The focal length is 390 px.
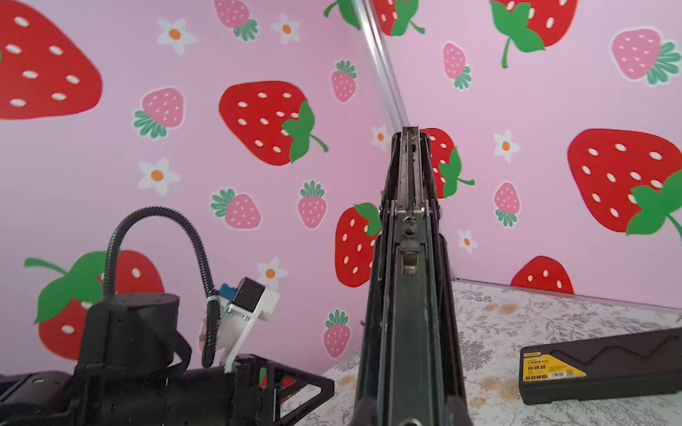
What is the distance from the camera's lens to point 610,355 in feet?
1.484

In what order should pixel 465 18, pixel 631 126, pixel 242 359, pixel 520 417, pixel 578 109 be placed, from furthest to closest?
1. pixel 465 18
2. pixel 578 109
3. pixel 631 126
4. pixel 520 417
5. pixel 242 359

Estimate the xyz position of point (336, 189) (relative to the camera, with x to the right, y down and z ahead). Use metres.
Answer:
(-0.003, -0.052, 0.892)

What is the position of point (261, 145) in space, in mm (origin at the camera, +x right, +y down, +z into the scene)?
(-152, -129, 823)

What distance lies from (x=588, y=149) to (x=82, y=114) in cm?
83.0

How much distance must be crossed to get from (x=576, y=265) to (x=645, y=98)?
31.1cm

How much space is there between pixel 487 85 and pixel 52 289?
0.794 m

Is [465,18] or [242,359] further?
[465,18]

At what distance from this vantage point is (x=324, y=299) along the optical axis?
86.9 cm

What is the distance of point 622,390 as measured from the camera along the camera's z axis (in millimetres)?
414

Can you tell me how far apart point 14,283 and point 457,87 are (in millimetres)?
800

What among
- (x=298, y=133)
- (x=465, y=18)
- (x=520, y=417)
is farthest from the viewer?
(x=298, y=133)

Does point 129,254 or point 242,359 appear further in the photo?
point 129,254

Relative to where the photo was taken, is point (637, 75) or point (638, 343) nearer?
point (638, 343)

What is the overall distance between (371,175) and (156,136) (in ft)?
1.431

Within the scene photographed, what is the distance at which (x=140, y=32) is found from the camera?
2.423 ft

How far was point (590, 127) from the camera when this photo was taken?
565 mm

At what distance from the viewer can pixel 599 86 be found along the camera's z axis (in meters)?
0.532

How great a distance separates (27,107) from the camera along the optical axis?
675 mm

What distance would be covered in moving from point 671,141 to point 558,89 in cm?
19.1

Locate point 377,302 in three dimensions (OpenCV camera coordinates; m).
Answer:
(0.010, 0.022, 0.102)

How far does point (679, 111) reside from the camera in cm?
45.0

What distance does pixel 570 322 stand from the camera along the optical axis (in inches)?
23.13
